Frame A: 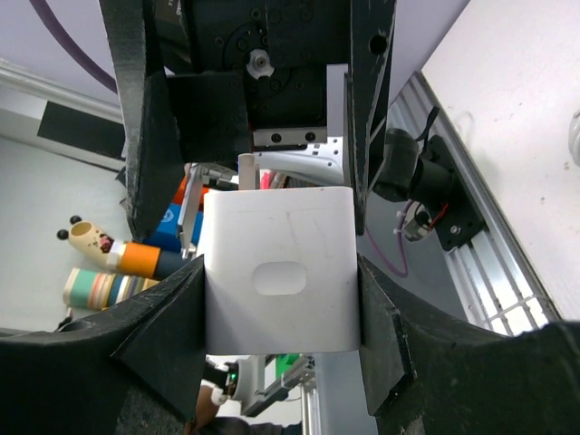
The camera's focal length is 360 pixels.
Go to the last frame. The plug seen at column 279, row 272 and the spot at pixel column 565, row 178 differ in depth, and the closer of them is the plug seen at column 279, row 272.
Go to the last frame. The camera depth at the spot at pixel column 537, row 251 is 380mm.
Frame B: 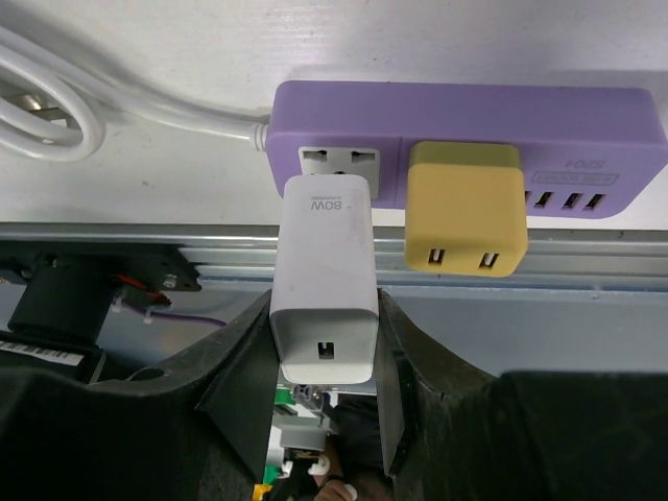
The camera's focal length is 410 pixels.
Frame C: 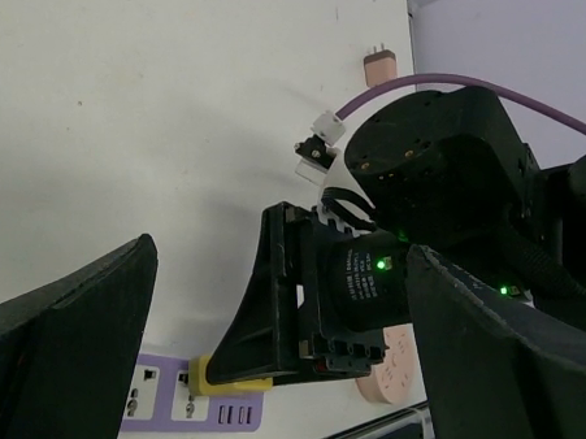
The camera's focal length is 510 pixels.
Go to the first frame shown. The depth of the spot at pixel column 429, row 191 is 500mm.
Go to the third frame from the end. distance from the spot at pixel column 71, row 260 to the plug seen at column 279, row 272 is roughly 2897mm
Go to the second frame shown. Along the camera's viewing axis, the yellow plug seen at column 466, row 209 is 139mm out.
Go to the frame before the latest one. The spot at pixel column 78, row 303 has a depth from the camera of 319mm.
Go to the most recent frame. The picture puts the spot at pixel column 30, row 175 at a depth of 332mm.
